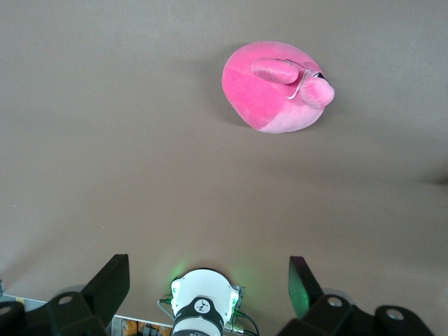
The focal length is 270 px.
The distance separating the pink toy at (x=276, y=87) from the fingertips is 29.6 centimeters.
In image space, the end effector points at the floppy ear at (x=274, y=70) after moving up.
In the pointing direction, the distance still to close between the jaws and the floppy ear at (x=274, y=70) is 20.0 centimeters.
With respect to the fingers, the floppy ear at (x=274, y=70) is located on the right.
